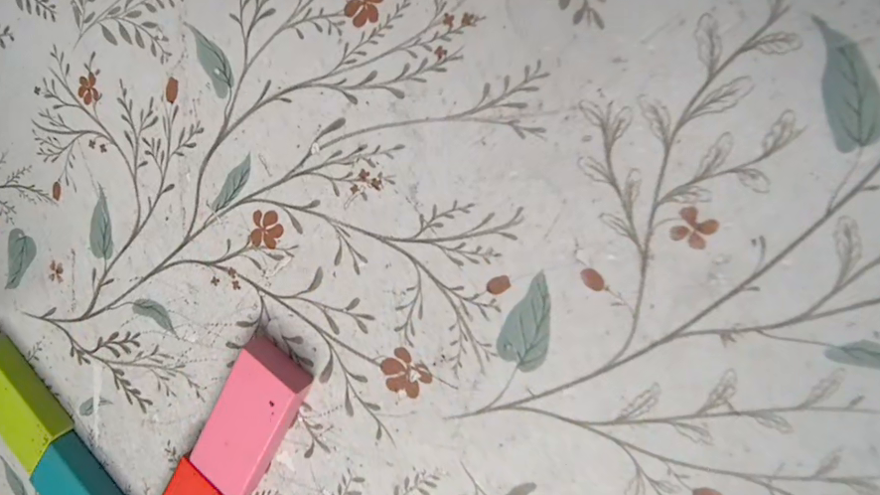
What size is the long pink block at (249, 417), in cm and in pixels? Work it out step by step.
Real size: about 6.5 cm
Endpoints: (213, 486), (284, 352)
Apparent size = sqrt((284 - 213)^2 + (486 - 352)^2) = 152 px
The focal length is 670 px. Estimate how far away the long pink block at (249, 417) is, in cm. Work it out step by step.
Distance = focal length * real size / apparent size = 670 * 6.5 / 152 = 28.7 cm
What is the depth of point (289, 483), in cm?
28.2
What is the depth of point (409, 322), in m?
0.247
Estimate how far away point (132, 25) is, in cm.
28.6
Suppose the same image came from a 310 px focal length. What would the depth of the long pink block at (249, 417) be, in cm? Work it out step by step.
Distance = focal length * real size / apparent size = 310 * 6.5 / 152 = 13.3 cm
